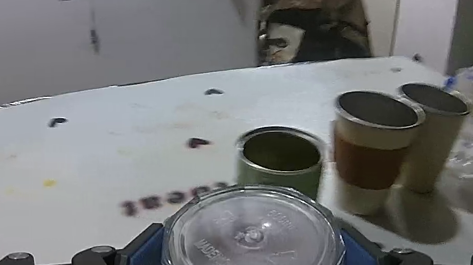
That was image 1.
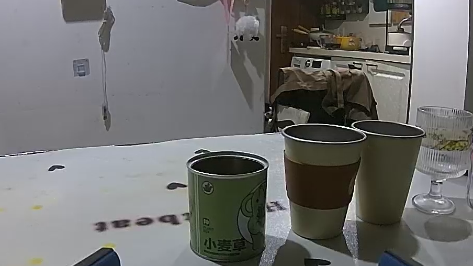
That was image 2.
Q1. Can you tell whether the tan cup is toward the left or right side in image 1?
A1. right

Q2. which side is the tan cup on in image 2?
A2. right

